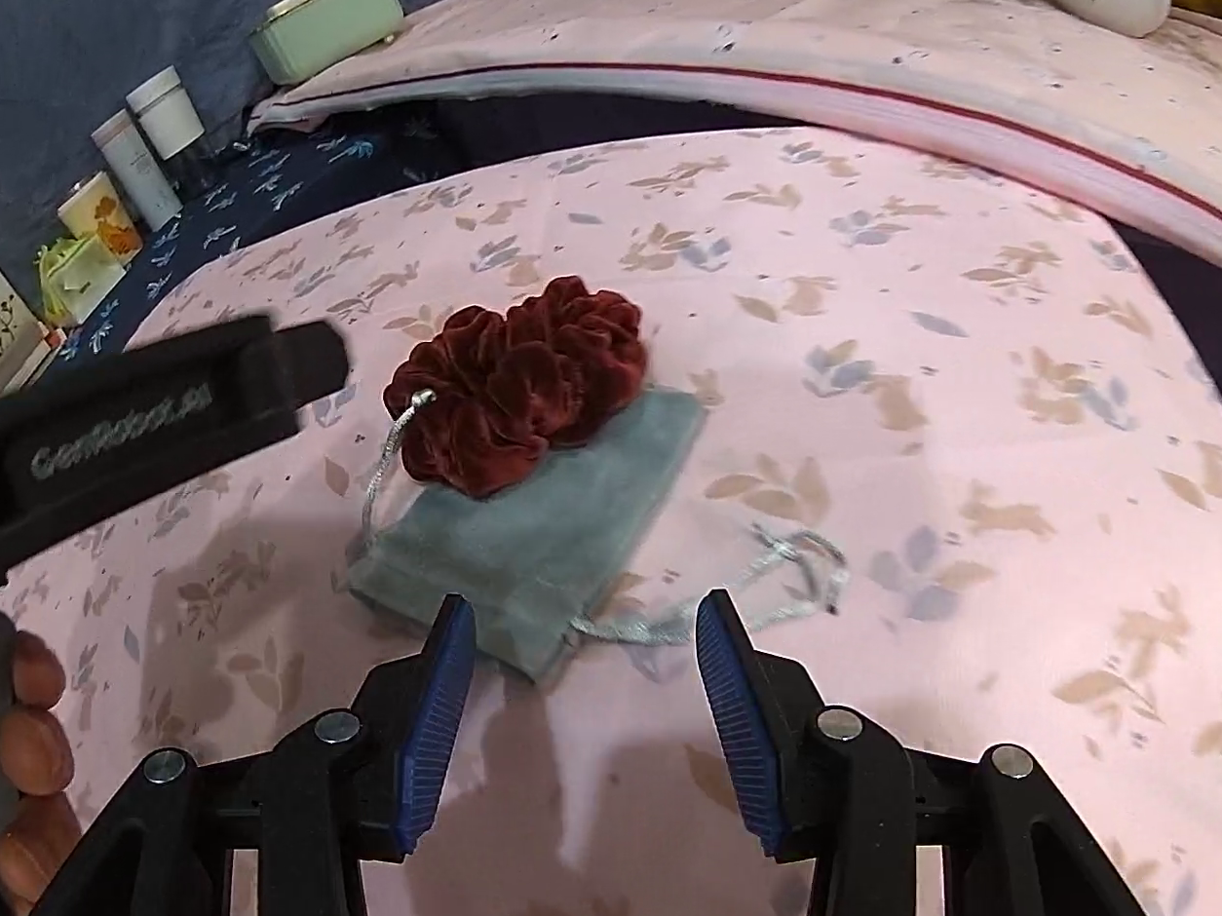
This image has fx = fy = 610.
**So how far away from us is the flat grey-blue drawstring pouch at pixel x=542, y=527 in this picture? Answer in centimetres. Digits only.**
16.4

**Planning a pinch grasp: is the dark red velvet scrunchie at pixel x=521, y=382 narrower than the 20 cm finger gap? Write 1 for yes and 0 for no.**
1

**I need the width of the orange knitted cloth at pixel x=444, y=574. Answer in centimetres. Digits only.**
Not in view.

